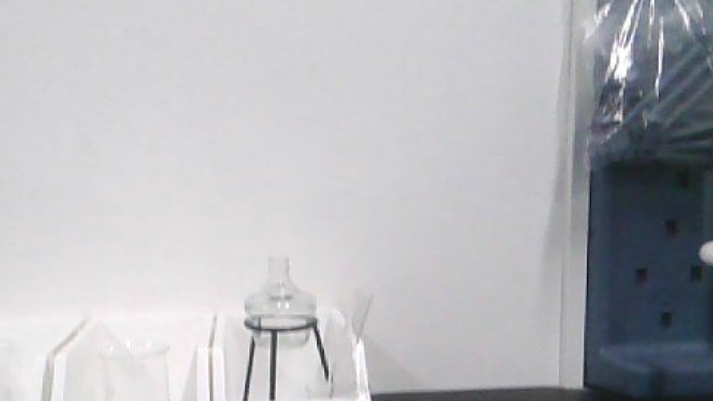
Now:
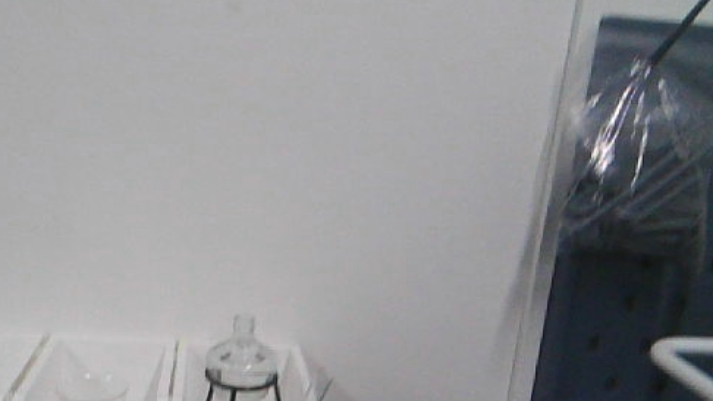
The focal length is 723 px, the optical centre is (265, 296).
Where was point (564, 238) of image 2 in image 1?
[594, 153]
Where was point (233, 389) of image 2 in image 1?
[274, 332]
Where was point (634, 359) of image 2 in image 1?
[686, 290]
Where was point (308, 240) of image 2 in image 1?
[336, 198]
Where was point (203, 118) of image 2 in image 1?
[221, 87]
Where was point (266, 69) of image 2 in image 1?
[277, 34]
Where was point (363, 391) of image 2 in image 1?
[408, 351]
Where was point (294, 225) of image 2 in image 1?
[320, 184]
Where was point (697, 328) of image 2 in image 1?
out of view
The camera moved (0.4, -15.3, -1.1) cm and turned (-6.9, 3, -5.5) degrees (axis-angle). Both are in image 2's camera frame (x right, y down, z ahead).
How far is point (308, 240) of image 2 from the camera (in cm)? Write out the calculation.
In image 1: (336, 198)
Lens distortion: small
Corrected for the turn = (336, 198) rotated by (6.9, -3, 5.5) degrees = (313, 114)
Parallax in y = 114 - 240 = -126 px
Pixels from centre = 114 - 296 = -182 px
Depth = (focal length * move down - pixels from centre * move ahead) / parallax = (723 * (-15.3) - (-182) * (-1.1)) / (-126) = (-11061.9 - 200.2) / (-126) = -11262.1 / (-126) = 89.4 cm
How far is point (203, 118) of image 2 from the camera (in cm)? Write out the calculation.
In image 1: (221, 87)
Lens distortion: small
Corrected for the turn = (221, 87) rotated by (6.9, -3, 5.5) degrees = (206, -18)
Parallax in y = -18 - 118 = -136 px
Pixels from centre = -18 - 296 = -314 px
Depth = (focal length * move down - pixels from centre * move ahead) / parallax = (723 * (-15.3) - (-314) * (-1.1)) / (-136) = (-11061.9 - 345.4) / (-136) = -11407.3 / (-136) = 83.9 cm
